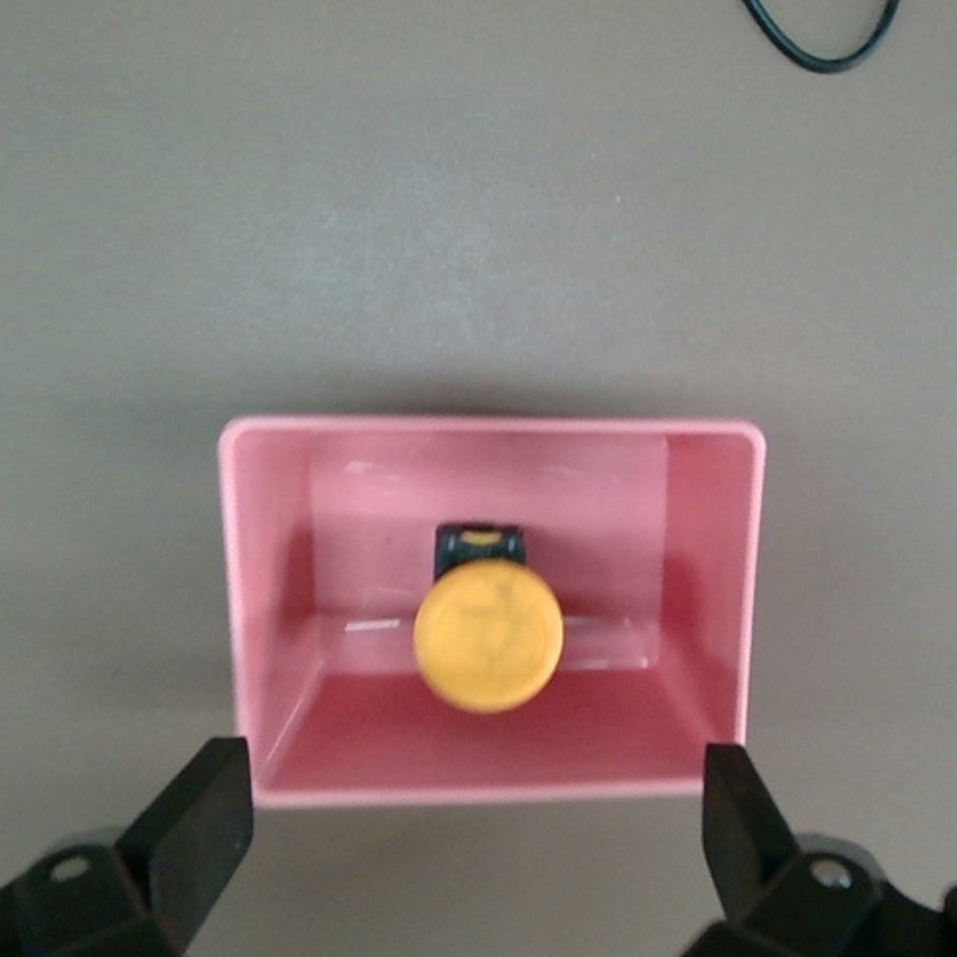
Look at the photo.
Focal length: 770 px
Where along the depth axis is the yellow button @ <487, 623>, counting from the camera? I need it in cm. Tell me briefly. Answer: Measured from the camera, the yellow button @ <487, 623> is 20 cm away.
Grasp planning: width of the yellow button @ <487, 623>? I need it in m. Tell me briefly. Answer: The estimated width of the yellow button @ <487, 623> is 0.04 m.
